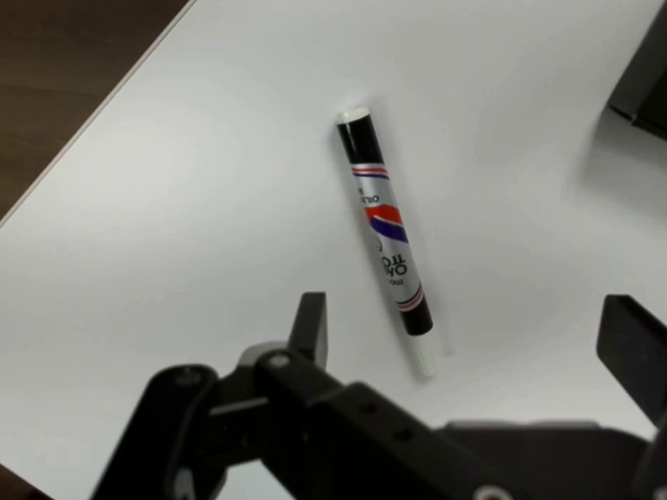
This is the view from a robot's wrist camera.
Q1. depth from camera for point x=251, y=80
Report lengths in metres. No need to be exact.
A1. Its depth is about 0.24 metres.

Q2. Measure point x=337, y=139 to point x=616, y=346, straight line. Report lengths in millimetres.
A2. Straight line: 151 millimetres.

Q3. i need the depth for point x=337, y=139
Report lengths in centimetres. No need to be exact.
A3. I'd estimate 24 centimetres.

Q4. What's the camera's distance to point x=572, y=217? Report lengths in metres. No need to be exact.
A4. 0.24 metres.

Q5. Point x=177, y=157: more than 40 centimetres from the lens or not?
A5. Nope

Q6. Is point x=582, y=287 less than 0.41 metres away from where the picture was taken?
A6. Yep

